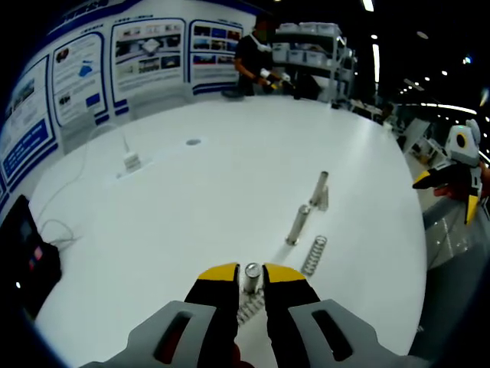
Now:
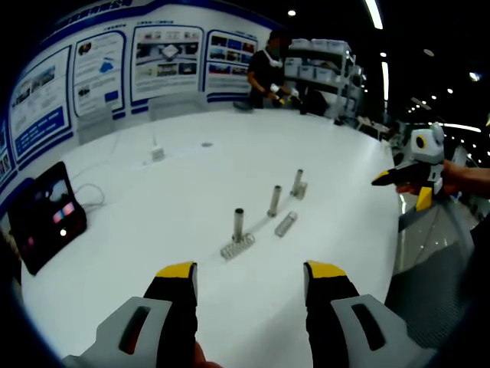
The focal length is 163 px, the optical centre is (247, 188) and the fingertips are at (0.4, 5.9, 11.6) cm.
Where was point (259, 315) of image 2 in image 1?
out of view
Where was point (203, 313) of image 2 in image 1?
out of view
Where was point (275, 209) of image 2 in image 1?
[298, 235]
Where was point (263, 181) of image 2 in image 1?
[264, 182]
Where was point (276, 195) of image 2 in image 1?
[301, 220]
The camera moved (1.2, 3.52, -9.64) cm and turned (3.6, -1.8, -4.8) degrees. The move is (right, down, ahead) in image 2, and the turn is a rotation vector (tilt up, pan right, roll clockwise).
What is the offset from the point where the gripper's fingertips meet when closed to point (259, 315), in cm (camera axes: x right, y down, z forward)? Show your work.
Match in image 1: out of view, so can't triangulate
Estimated depth ≈ 14.2 cm
Right of the camera ≈ 1.3 cm
Down from the camera ≈ 14.4 cm
From the fingertips = (right, down, depth) - fingertips = (1.3, 14.4, 14.2) - (0.4, 5.9, 11.6) = (0.9, 8.5, 2.6) cm
Between the fingers? no
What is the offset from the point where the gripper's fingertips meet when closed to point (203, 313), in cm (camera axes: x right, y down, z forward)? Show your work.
Match in image 1: out of view, so can't triangulate
Estimated depth ≈ 13.7 cm
Right of the camera ≈ -5.0 cm
Down from the camera ≈ 13.9 cm
From the fingertips = (right, down, depth) - fingertips = (-5.0, 13.9, 13.7) - (0.4, 5.9, 11.6) = (-5.4, 8.0, 2.1) cm
Between the fingers? no
